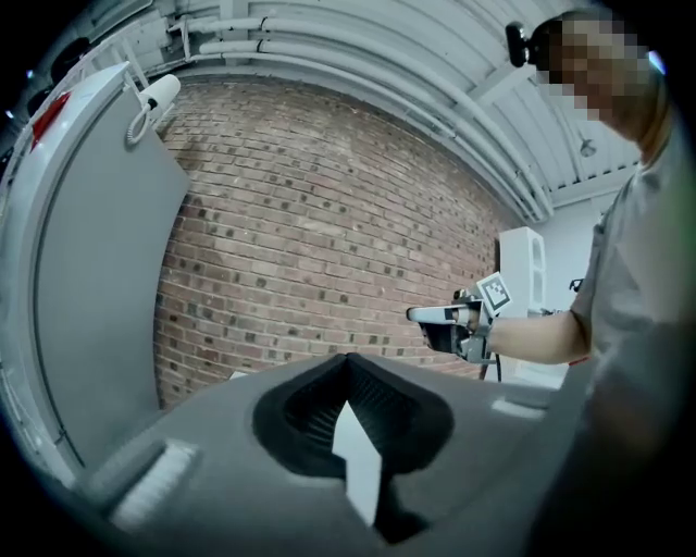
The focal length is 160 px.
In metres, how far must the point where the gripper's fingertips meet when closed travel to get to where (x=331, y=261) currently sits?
0.64

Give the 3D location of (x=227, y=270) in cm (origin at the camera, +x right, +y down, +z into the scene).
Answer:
(-50.4, -2.9, 59.6)

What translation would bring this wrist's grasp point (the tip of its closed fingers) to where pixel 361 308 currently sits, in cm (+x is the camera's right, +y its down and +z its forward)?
(5.3, 9.5, 65.8)

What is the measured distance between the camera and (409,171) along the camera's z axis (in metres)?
0.92

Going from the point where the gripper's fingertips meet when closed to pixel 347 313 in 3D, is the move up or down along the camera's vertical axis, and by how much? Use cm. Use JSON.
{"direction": "down", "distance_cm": 11.6}

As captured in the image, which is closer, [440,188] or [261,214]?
[261,214]

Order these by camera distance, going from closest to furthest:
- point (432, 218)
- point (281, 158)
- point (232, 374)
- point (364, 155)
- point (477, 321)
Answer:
point (477, 321) → point (232, 374) → point (281, 158) → point (364, 155) → point (432, 218)

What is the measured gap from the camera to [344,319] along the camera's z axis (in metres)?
0.74

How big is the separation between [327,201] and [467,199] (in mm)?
1166

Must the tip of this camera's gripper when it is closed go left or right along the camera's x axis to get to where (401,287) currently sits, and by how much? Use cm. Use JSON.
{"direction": "right", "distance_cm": 27.3}

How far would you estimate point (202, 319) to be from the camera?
549 millimetres

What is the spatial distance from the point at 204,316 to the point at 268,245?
411mm

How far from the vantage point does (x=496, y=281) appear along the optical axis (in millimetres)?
237

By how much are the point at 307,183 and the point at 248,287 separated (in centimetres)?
54.8

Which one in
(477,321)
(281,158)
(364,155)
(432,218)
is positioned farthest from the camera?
(432,218)

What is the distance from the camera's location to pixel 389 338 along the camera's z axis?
80.9 centimetres

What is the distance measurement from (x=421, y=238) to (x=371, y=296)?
466 mm

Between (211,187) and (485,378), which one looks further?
(485,378)

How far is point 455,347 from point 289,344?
62.3 cm

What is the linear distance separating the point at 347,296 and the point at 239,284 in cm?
47.1

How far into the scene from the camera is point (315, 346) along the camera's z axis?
69.3 centimetres

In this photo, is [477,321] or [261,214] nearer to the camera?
[477,321]

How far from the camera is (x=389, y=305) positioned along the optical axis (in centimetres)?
81.7

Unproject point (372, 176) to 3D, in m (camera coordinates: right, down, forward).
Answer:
(0.132, -0.559, 0.826)

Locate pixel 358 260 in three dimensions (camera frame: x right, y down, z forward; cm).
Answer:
(4.6, -7.9, 77.4)

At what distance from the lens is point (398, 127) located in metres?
0.93

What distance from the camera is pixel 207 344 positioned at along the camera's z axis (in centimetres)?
54.7
